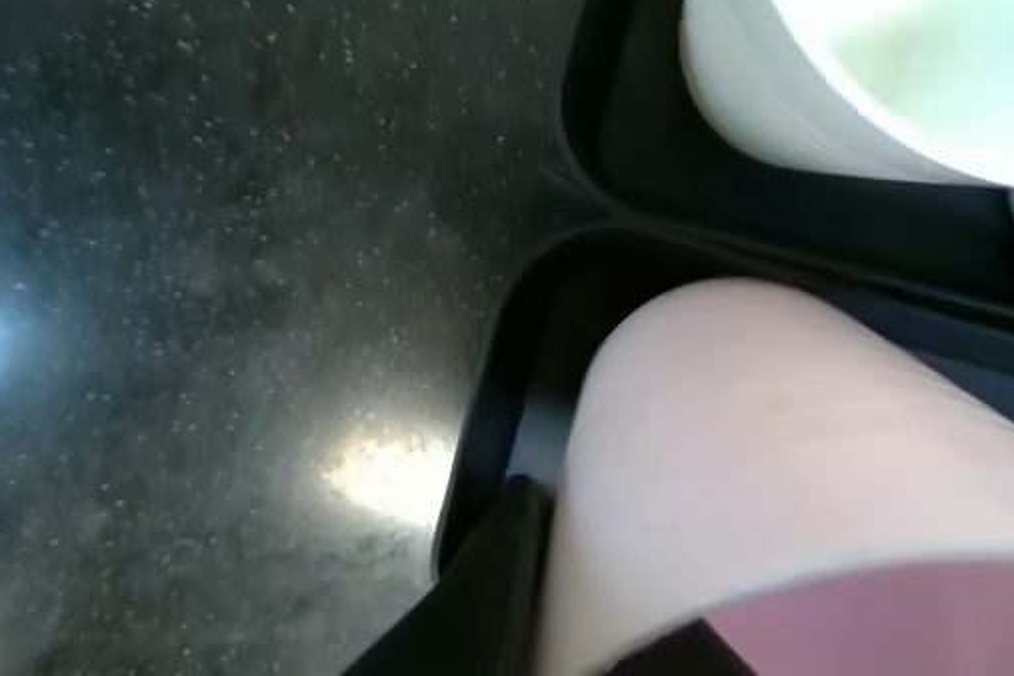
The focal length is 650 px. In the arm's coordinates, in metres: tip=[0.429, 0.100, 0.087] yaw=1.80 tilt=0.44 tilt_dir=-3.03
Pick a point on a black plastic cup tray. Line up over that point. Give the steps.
Black plastic cup tray: at (509, 407)
Where the gripper would land: (526, 457)
Gap right in the image ~ -0.004 m
Gap up in the image ~ 0.013 m
Image right, in the arm's axes = (cos(yaw), sin(yaw)) = (cos(1.80), sin(1.80)) = (-0.227, 0.974)
Image up, in the arm's axes = (-sin(yaw), cos(yaw)) = (-0.974, -0.227)
Move = gap right * image right + gap up * image up = -0.004 * (-0.227, 0.974) + 0.013 * (-0.974, -0.227) = (-0.012, -0.007) m
Target = tip + move = (0.429, 0.100) + (-0.012, -0.007) = (0.417, 0.093) m
Length of the move = sqrt((-0.012)**2 + (-0.007)**2) = 0.014 m
Lined up already (within 0.02 m)? 0.014 < 0.02, so yes
